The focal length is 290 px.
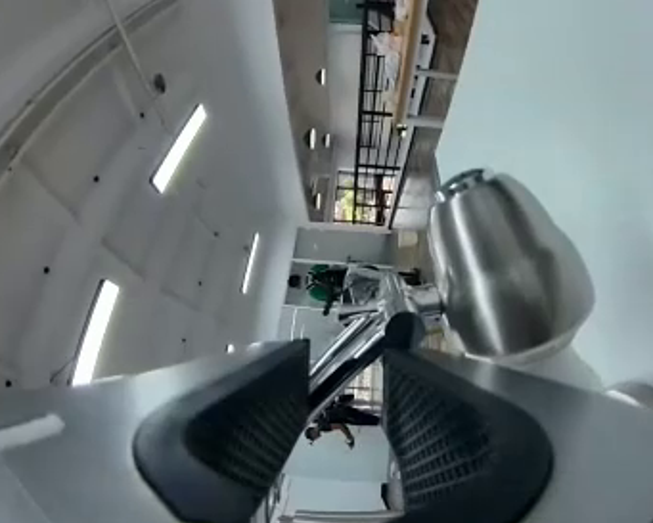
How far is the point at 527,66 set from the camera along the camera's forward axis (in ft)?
0.916

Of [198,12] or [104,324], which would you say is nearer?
[104,324]

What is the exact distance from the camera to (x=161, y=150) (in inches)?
135.91

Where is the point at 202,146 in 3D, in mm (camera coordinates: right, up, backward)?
(-2139, 1865, -4396)

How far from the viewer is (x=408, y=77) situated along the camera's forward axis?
1.387 meters

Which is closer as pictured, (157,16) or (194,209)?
(157,16)

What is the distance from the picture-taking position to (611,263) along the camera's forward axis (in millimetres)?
192

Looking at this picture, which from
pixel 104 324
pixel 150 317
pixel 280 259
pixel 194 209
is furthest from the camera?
pixel 280 259

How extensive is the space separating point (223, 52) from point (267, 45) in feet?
2.276

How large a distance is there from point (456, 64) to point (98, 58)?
3618mm

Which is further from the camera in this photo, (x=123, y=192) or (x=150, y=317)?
(x=150, y=317)

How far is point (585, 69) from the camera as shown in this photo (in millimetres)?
183

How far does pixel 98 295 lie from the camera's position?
1.949 meters

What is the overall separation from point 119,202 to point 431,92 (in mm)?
4361

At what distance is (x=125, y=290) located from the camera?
330.0cm

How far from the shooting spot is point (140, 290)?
3612 mm

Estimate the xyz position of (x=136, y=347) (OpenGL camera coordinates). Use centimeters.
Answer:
(-257.0, -125.2, -361.8)

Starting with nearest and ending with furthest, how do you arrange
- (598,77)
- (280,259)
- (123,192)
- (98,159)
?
(598,77)
(98,159)
(123,192)
(280,259)

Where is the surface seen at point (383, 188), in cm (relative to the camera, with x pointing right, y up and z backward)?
(105.3, 131.8, -504.7)

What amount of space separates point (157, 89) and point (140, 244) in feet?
6.877

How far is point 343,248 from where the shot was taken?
513.3cm

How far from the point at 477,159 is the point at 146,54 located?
12.585ft

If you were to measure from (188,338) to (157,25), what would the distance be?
4.909 metres
